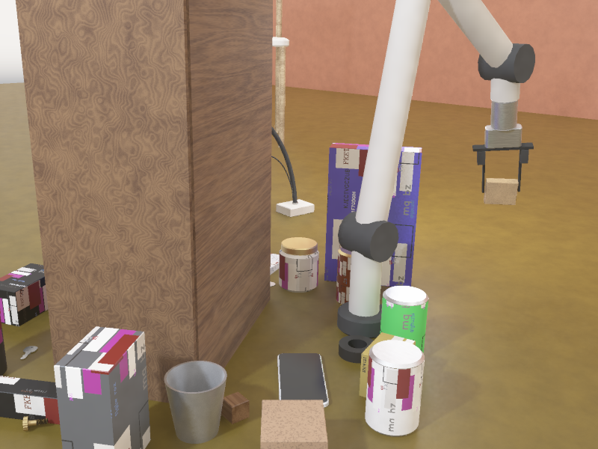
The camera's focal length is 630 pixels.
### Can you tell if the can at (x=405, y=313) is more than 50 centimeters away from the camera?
yes

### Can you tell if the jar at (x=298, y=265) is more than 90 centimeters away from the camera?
yes

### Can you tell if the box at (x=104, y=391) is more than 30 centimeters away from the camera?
yes

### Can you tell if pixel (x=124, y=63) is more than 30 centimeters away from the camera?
yes

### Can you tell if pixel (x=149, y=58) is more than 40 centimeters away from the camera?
yes

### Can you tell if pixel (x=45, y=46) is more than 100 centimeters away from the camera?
no

